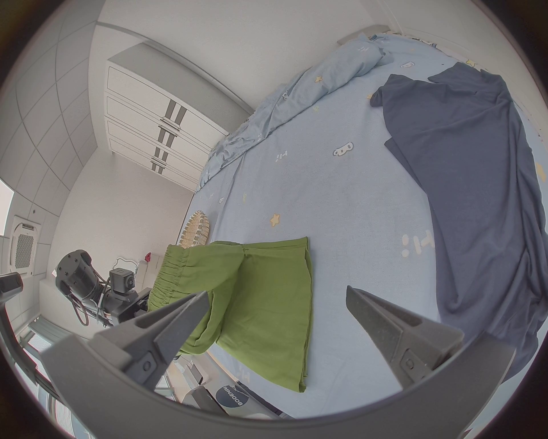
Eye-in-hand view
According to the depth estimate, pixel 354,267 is 8 in from the camera.
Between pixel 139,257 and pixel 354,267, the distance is 146 in.
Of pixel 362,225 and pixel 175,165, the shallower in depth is pixel 362,225.
